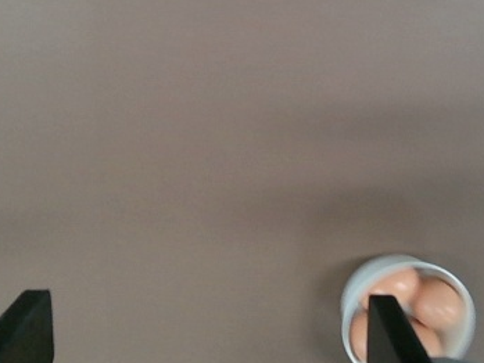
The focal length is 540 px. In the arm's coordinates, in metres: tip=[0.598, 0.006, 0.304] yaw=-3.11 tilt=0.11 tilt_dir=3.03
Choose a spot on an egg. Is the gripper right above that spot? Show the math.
Egg: pixel (438, 308)
Spot straight below the gripper: (195, 132)
Gap right in the picture ≈ 0.211 m
Gap up in the picture ≈ -0.158 m
Picture right, in the arm's axes = (cos(yaw), sin(yaw)) = (cos(-3.11), sin(-3.11)) = (-1.000, -0.032)
Picture up, in the arm's axes = (-sin(yaw), cos(yaw)) = (0.032, -1.000)
Move = gap right × picture right + gap up × picture up = 0.211 × (-1.000, -0.032) + (-0.158) × (0.032, -1.000) = (-0.216, 0.151) m
New position = tip + move = (0.598, 0.006) + (-0.216, 0.151) = (0.382, 0.157) m
Length of the move = √((-0.216)² + 0.151²) = 0.264 m
Lined up (within 0.02 m)? 0.264 ≥ 0.02, so no
